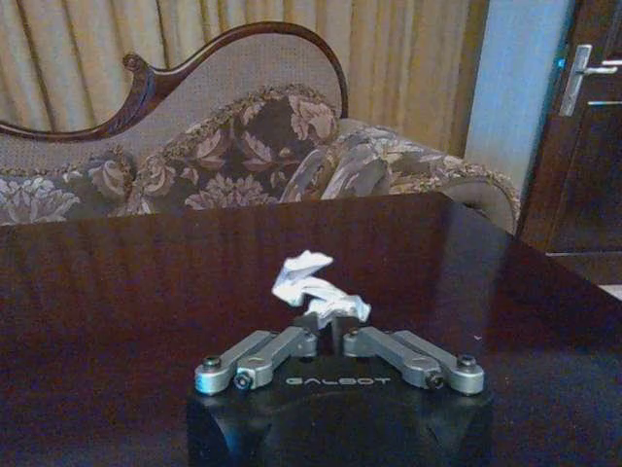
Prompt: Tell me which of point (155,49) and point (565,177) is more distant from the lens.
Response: Checking point (155,49) against point (565,177), the farther from the camera turns out to be point (155,49).

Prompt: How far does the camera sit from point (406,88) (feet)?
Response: Looking through the camera, point (406,88) is about 7.1 ft away.

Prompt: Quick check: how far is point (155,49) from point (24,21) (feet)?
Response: Between point (155,49) and point (24,21), the distance is 1.8 ft.

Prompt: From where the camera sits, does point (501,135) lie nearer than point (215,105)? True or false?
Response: false

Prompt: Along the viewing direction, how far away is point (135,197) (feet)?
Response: Looking through the camera, point (135,197) is about 4.2 ft away.

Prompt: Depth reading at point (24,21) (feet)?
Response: The distance from the camera to point (24,21) is 5.4 ft.

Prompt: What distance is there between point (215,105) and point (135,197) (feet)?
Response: A string stretched from point (215,105) to point (135,197) would measure 1.5 ft.

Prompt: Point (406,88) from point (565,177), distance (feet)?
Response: The segment joining point (406,88) and point (565,177) has a length of 3.3 ft.

